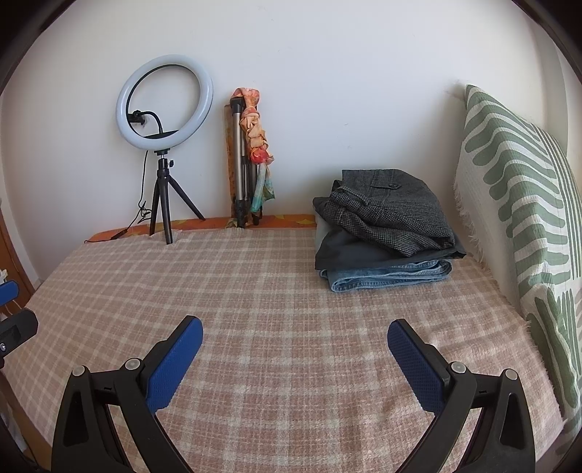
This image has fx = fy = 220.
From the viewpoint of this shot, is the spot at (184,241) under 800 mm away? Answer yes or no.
Yes.

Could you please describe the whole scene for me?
A surface covered with a brown and white checked cloth stands against a plain white wall, with a ring light on a small black tripod at the back left and what looks like a folded tripod with a colourful patterned cloth beside it. A stack of folded dark and blue denim-like clothes sits towards the back right, and a green and white striped fabric hangs along the right side. Parts of a gripper with black and blue fingers are visible at the bottom of the view.

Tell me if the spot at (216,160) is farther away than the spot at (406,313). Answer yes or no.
Yes.

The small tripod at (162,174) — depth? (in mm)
441 mm.

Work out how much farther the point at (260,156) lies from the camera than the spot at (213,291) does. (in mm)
95 mm.

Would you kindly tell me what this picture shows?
It shows a checked cloth-covered surface with a ring light on a tripod, a pile of folded clothes and some patterned fabric, seen past the black and blue fingers of a gripper.

